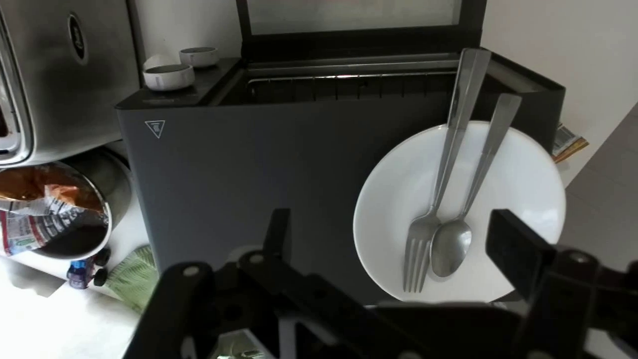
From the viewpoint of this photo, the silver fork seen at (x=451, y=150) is 27.6cm away.
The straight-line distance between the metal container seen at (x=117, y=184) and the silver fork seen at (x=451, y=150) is 43.9cm.
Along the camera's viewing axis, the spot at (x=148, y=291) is 59.8cm out.
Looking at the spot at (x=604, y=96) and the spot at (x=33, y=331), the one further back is the spot at (x=33, y=331).
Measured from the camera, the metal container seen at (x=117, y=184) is 50.1cm away.
